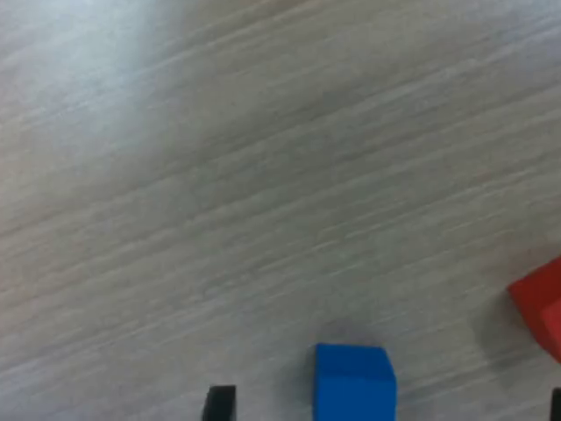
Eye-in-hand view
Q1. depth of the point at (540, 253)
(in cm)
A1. 19 cm

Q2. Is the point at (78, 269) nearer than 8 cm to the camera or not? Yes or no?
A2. no

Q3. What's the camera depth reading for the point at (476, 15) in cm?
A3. 18 cm

